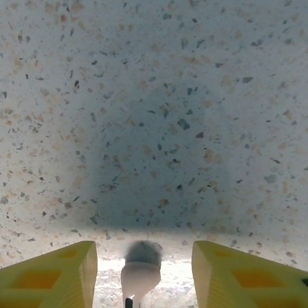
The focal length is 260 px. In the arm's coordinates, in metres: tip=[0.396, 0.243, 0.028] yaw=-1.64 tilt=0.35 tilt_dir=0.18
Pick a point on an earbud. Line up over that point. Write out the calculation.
Earbud: at (140, 277)
Going straight down, the gripper lands at: (146, 236)
Gap right in the picture ~ -0.002 m
Gap up in the picture ~ -0.014 m
Picture right, in the arm's axes = (cos(yaw), sin(yaw)) = (cos(-1.64), sin(-1.64)) = (-0.069, -0.998)
Picture up, in the arm's axes = (-sin(yaw), cos(yaw)) = (0.998, -0.069)
Move = gap right * picture right + gap up * picture up = -0.002 * (-0.069, -0.998) + (-0.014) * (0.998, -0.069) = (-0.014, 0.003) m
Target = tip + move = (0.396, 0.243) + (-0.014, 0.003) = (0.382, 0.246) m
Distance to move = sqrt((-0.014)**2 + 0.003**2) = 0.014 m
Lined up before the move (within 0.02 m)? 0.014 < 0.02, so yes
